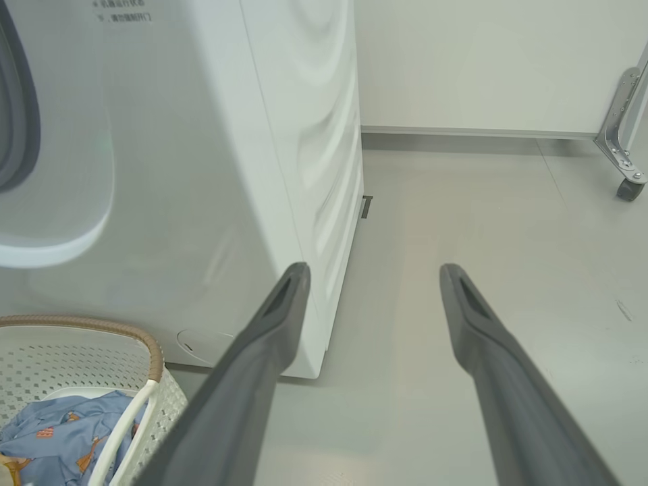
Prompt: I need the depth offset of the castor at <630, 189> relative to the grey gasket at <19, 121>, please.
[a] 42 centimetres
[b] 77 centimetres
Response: [a] 42 centimetres

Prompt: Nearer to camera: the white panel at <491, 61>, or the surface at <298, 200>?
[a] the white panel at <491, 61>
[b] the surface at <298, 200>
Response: [b] the surface at <298, 200>

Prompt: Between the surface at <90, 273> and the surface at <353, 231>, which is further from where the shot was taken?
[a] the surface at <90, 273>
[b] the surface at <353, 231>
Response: [b] the surface at <353, 231>

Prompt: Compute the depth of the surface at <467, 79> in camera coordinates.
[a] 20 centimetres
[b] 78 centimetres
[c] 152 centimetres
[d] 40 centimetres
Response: [b] 78 centimetres

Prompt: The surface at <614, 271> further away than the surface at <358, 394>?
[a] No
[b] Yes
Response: [b] Yes

